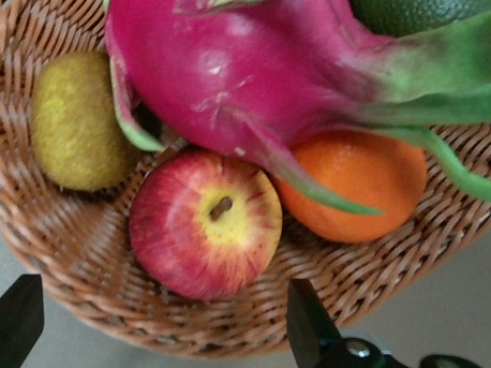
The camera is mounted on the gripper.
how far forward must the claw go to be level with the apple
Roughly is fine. Approximately 2 cm.
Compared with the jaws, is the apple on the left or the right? Right.
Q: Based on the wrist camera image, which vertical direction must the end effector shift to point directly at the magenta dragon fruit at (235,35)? Up.
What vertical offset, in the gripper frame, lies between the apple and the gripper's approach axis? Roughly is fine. Up by 3 cm.
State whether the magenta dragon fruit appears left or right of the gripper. Right.
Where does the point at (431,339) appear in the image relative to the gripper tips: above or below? Below.
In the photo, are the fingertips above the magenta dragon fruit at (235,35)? No.
